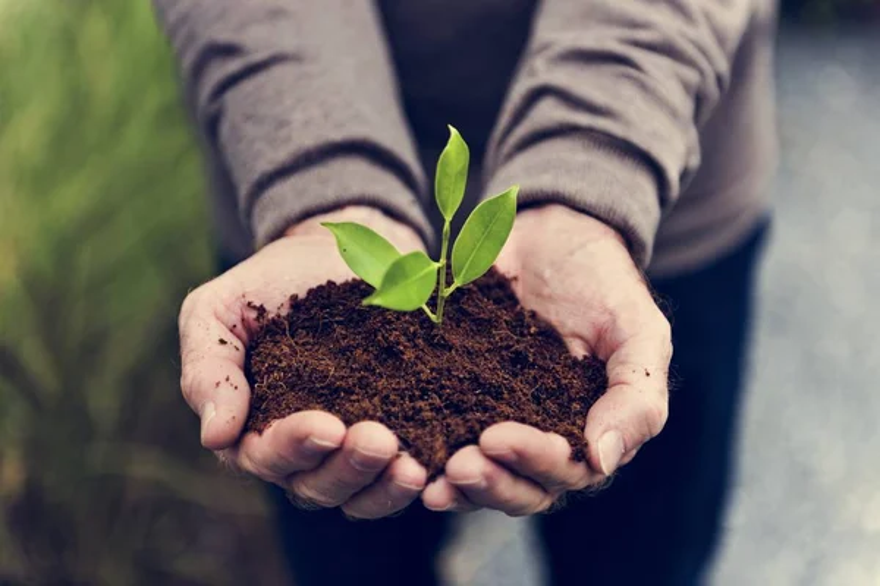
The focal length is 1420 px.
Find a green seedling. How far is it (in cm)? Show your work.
Pixel: (418, 265)
Endpoints: (364, 299), (517, 186)
Apparent span = √((517 − 364)² + (299 − 186)²) = 190 px
Actual span ≈ 7.8 cm
Distance from the camera = focal length × actual span / apparent span = 1420 × 7.8 / 190 = 58.3 cm
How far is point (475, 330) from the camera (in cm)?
63.6
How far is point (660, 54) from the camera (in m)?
0.674
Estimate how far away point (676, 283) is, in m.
0.791
